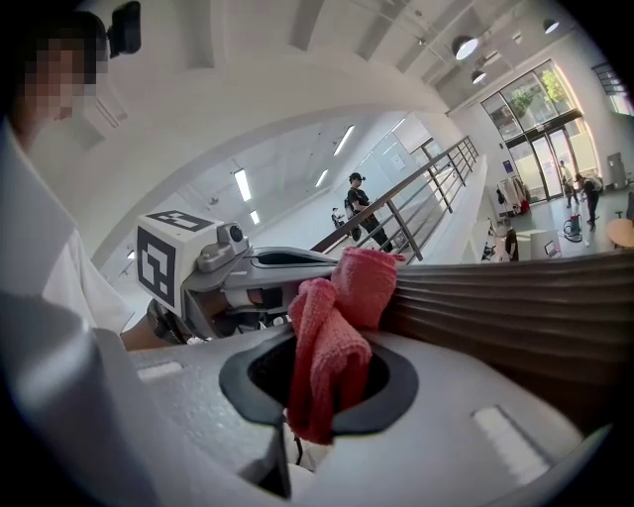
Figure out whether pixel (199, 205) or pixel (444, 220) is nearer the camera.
It's pixel (444, 220).

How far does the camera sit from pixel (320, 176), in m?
The depth is 5.94 m.

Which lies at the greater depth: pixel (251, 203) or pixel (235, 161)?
Pixel (251, 203).

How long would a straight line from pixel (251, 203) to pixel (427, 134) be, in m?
Looks like 7.67 m.

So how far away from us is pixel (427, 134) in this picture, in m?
About 4.53 m from the camera.

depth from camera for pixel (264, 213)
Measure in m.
That's 5.80 m.

